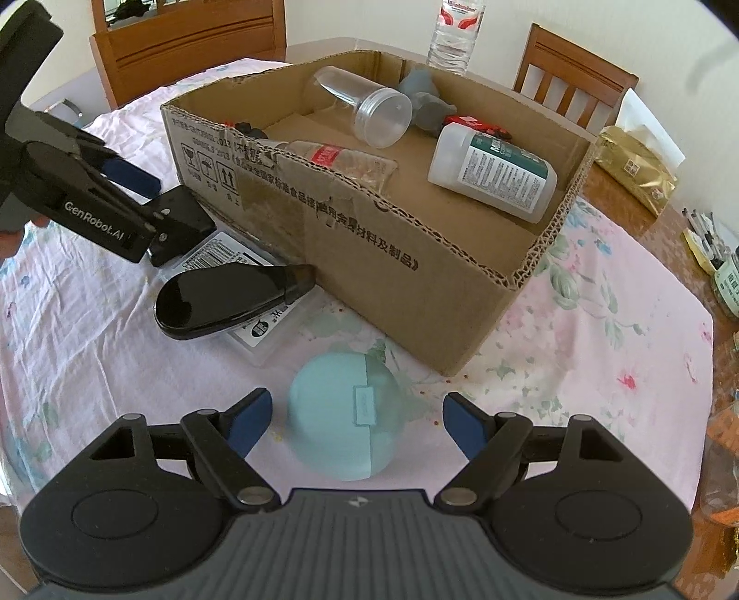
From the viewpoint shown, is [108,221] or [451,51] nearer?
[108,221]

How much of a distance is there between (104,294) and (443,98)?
1.115 ft

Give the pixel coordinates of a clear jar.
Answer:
(369, 106)

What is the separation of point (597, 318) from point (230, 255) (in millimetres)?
250

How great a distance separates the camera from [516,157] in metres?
0.188

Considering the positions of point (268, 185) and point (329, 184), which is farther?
point (268, 185)

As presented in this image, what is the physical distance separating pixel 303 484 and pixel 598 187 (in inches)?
16.88

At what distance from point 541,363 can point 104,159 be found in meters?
0.321

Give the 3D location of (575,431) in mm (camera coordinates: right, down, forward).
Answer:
(59, 31, 75)

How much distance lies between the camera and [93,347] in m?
0.160

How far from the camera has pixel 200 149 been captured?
17.6 centimetres

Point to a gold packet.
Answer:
(637, 170)

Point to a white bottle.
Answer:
(494, 170)

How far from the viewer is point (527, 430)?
3.20 inches

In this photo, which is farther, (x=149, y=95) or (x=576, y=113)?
(x=576, y=113)

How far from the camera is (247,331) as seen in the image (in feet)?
0.560

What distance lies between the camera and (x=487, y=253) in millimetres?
199

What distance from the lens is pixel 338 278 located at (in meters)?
0.169

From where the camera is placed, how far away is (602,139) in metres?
0.324

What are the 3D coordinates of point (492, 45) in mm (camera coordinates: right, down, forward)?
(471, -954, 851)

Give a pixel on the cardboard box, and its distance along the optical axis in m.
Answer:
[369, 258], 0.142 m

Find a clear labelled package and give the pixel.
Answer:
(259, 333)

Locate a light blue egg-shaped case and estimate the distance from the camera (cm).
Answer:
[342,415], 12.3 cm
